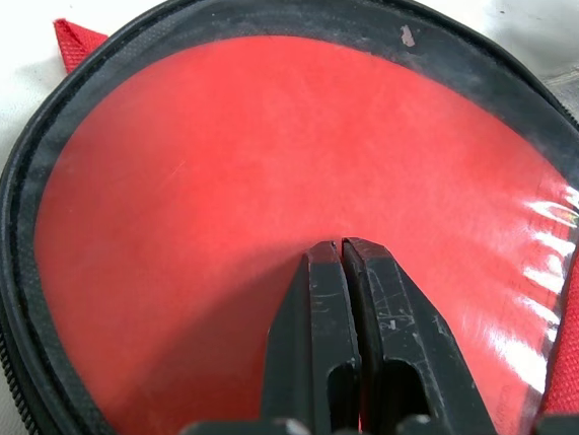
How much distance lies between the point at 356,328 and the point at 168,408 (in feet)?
0.144

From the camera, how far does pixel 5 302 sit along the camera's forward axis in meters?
0.074

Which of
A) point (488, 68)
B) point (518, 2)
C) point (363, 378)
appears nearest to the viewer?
point (363, 378)

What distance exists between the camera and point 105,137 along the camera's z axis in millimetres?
103

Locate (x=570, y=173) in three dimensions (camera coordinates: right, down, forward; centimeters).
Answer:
(10.9, -1.7, 15.0)

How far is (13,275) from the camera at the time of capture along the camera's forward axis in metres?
0.078

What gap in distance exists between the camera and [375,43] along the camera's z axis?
0.149 metres

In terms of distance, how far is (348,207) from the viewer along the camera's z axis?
0.389ft

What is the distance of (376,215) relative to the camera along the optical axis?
12.0 cm

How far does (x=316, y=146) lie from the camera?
124 millimetres

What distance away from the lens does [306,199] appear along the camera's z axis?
0.116 meters

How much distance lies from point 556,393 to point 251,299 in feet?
0.286

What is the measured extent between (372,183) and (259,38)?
6.2 cm

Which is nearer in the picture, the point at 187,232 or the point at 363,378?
the point at 363,378

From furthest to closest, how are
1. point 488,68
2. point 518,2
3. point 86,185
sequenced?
1. point 518,2
2. point 488,68
3. point 86,185

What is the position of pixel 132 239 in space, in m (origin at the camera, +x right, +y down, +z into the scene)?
(-0.038, 0.005, 0.097)

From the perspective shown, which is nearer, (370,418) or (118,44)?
(370,418)

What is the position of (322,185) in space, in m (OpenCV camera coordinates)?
(0.010, -0.010, 0.119)

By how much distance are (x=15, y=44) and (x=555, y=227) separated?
0.194 metres

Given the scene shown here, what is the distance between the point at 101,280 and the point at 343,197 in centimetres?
6.8

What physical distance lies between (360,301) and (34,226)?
2.78 inches

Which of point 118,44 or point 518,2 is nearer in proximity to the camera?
point 118,44

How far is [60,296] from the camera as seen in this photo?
0.277 ft
